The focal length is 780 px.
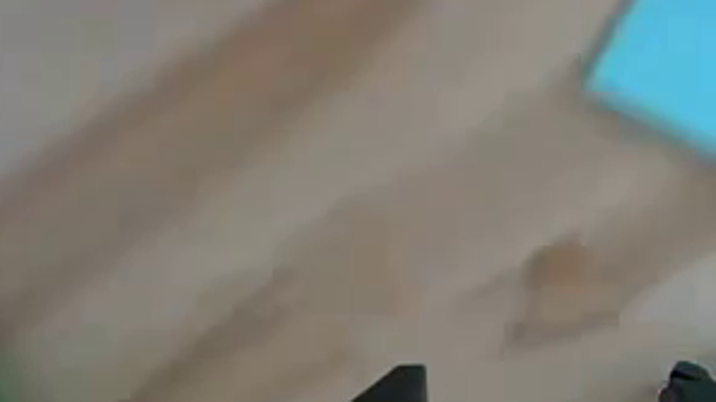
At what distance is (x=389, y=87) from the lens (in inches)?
7.71

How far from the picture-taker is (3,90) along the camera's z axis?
0.646ft

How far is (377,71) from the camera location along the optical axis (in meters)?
0.193

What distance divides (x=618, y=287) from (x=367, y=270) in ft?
0.275

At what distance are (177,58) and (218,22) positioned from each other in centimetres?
1.3

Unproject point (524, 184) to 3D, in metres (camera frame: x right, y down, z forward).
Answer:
(0.047, -0.005, 0.216)

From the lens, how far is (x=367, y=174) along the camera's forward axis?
20.7cm

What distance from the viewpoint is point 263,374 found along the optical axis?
9.30 inches

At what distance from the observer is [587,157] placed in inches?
8.46

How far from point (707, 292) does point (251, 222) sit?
15.2 centimetres

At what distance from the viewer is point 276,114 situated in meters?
0.196

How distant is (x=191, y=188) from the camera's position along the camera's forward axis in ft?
0.674

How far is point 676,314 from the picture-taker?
252mm

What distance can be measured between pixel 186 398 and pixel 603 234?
5.28 inches

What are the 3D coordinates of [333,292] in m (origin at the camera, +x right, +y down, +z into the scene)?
(-0.006, 0.026, 0.224)

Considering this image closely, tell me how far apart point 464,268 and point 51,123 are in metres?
0.114

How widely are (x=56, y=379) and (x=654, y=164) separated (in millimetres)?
181

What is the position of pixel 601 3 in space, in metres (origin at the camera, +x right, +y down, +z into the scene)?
(0.060, -0.049, 0.190)
